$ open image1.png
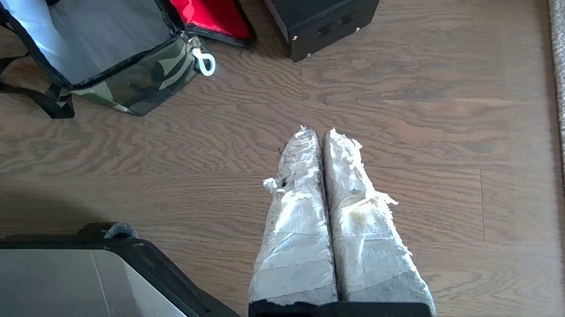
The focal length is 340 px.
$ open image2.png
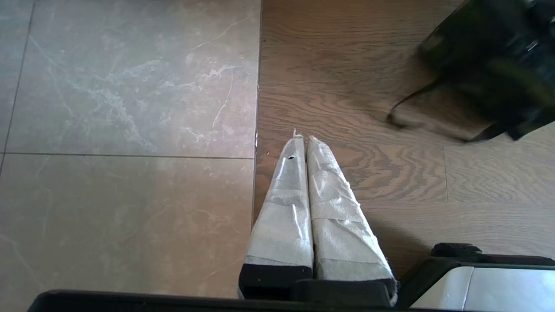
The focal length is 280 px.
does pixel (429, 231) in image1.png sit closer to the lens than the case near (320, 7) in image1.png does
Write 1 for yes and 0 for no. 0
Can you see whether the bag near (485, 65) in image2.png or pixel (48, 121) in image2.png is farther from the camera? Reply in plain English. Pixel (48, 121) in image2.png lies farther out.
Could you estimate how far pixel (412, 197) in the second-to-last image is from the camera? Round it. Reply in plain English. Maybe 60 centimetres.
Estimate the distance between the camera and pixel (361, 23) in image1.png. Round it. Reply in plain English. Looks like 60 centimetres.
